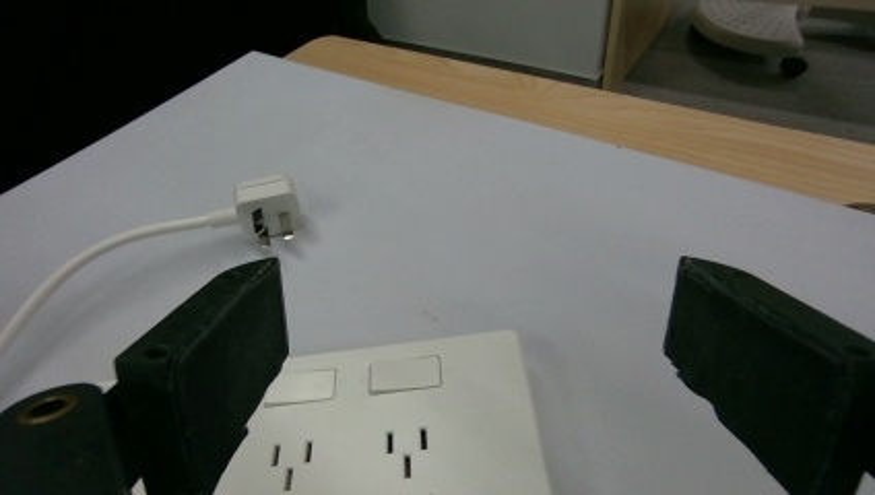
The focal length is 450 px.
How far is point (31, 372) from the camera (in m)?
0.239
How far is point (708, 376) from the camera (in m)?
0.086
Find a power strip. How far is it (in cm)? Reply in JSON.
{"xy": [403, 417], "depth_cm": 17.1}
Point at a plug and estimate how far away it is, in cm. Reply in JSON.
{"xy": [269, 209], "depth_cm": 26.4}
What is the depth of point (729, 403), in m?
0.081
